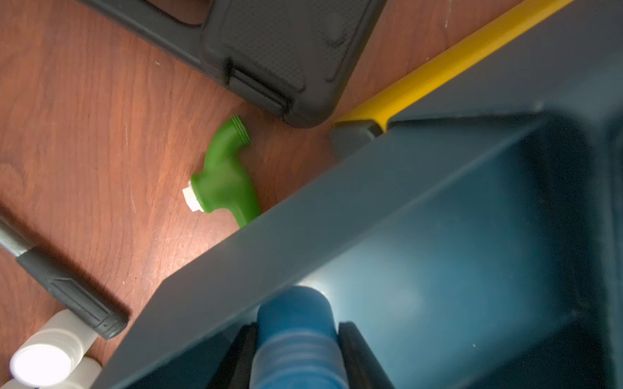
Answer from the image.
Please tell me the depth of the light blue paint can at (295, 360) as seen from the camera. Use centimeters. 6.4 cm
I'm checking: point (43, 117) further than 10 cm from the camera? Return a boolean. true
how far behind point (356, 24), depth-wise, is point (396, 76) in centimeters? 7.5 cm
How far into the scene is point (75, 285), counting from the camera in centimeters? 16.4 cm
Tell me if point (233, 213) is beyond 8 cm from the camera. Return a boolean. true
